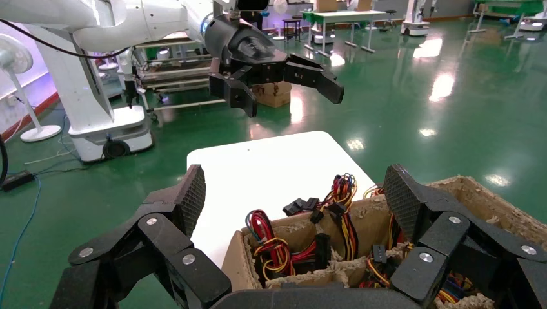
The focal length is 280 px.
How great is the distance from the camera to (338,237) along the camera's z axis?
430mm

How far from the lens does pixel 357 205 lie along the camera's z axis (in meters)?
0.437

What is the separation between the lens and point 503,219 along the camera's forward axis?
0.417 meters

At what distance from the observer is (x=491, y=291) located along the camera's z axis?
0.302 ft

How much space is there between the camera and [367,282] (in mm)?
379

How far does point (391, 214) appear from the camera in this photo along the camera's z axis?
0.451 meters

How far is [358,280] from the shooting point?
1.233 feet
